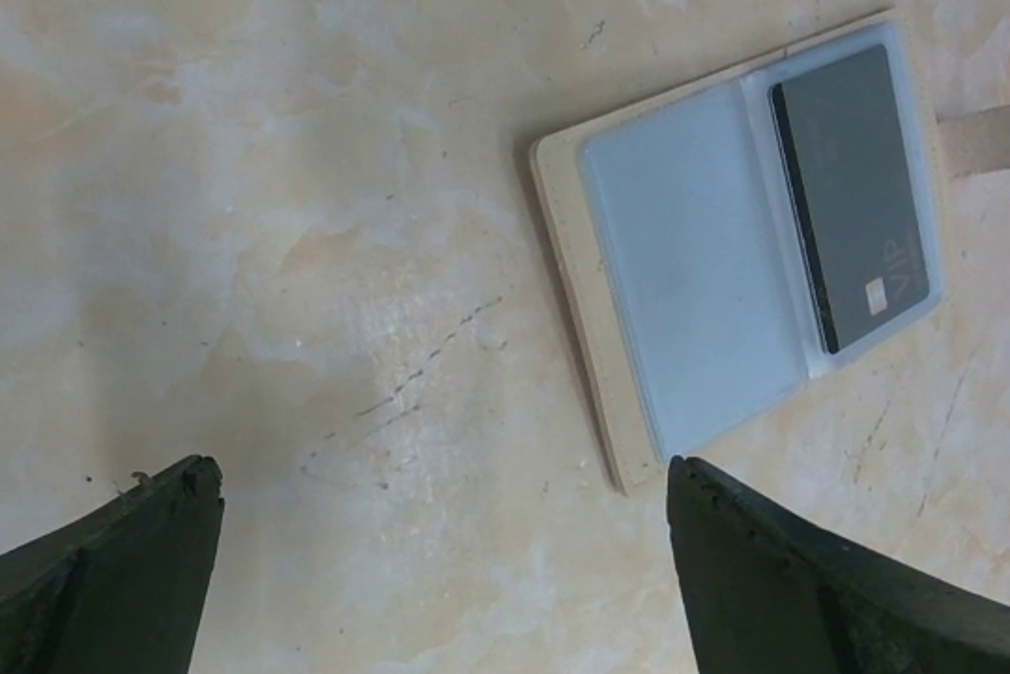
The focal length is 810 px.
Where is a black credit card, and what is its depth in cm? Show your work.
Location: (838, 122)
Opposite edges: (826, 65), (882, 325)
Size in pixels = √((882 − 826)² + (325 − 65)²) = 266 px
Real size ≈ 8.5 cm
Distance = focal length × real size ÷ size in pixels = 810 × 8.5 ÷ 266 = 25.9 cm
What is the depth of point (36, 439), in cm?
16.9
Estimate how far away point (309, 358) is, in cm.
19.2
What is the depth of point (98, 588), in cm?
9.7
